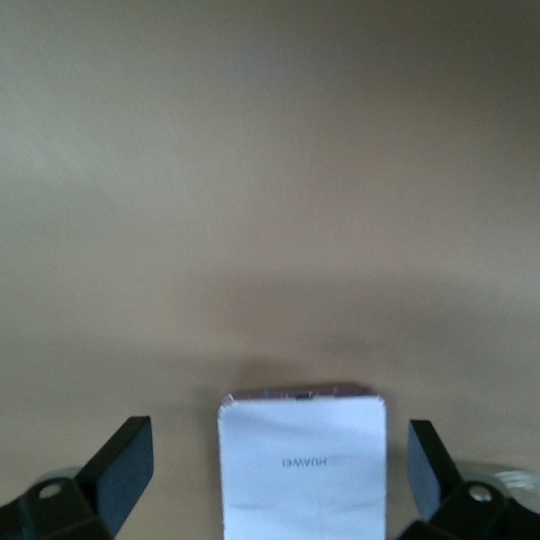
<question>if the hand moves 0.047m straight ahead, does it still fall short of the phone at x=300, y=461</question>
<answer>No.</answer>
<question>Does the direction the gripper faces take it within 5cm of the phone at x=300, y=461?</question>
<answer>Yes.</answer>
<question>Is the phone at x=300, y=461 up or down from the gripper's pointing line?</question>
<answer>Down.</answer>
